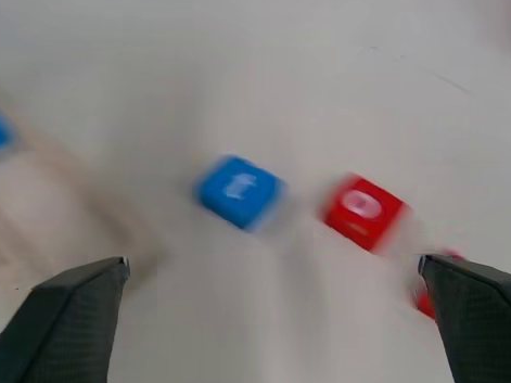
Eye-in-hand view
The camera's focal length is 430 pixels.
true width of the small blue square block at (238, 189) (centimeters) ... 3.3
